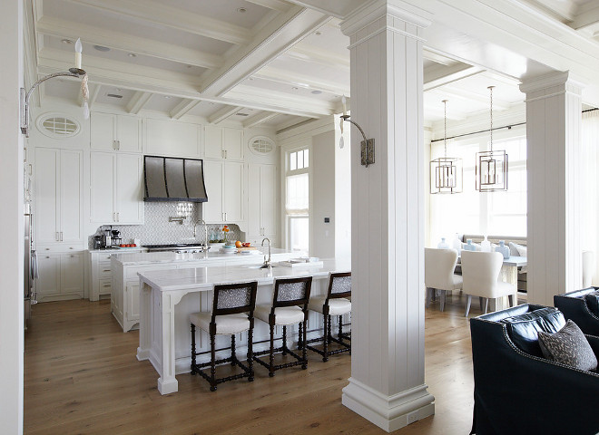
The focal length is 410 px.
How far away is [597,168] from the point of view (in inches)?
248

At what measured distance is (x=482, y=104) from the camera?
6875mm

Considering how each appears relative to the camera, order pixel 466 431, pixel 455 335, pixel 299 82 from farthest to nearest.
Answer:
pixel 299 82
pixel 455 335
pixel 466 431

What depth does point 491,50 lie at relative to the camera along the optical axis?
11.3ft

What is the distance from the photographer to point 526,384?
7.13 ft

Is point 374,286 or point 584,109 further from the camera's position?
point 584,109

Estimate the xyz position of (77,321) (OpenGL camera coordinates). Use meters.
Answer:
(-2.91, -1.36, -5.40)

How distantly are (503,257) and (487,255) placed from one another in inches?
17.3

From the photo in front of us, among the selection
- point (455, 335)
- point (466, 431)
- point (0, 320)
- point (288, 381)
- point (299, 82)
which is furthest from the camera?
point (299, 82)

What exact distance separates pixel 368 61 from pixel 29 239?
434cm

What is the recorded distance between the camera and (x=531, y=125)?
415 centimetres

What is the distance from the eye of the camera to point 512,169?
7281mm

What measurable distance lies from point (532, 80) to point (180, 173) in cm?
593

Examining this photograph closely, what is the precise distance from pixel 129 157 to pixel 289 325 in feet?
16.0

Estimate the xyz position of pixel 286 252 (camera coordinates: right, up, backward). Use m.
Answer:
(-0.20, -0.53, -6.29)

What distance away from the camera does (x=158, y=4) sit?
153 inches

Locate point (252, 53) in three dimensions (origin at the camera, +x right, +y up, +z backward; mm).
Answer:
(-508, 1781, -4484)

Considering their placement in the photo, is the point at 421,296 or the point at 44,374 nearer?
the point at 421,296

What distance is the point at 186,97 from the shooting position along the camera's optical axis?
234 inches

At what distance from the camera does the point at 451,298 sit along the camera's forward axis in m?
6.73

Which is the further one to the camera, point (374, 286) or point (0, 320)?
point (374, 286)

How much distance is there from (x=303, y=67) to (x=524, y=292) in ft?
15.9

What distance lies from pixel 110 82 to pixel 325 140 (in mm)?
3668
